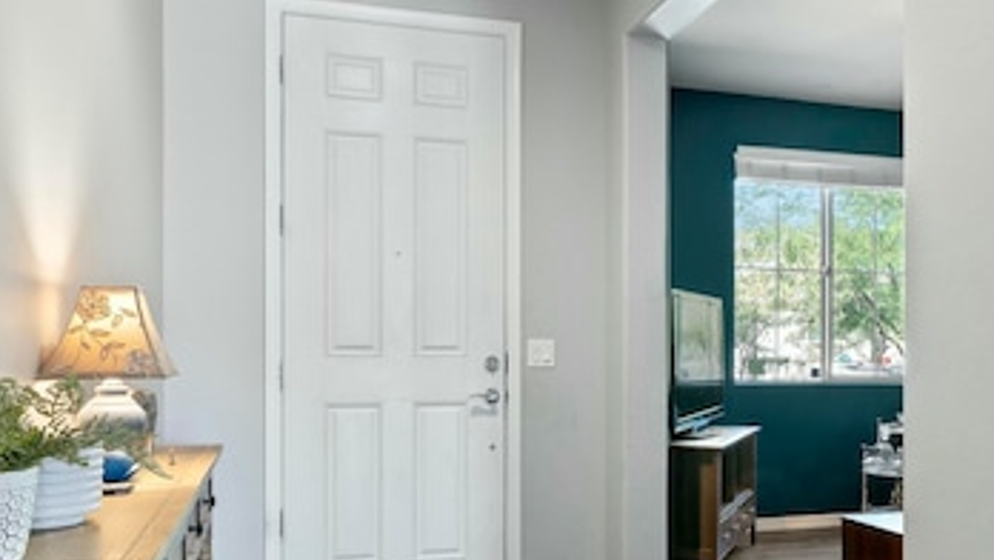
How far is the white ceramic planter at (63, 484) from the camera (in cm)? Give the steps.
Opposite edges: (101, 450), (34, 530)
Physical span ~ 14.9 cm
Span in the image = sqrt((101 - 34)**2 + (530 - 450)**2) = 104 px
Focal length ~ 850 px
Depth = focal length * physical span / span in the image = 850 * 14.9 / 104 = 121.8 cm
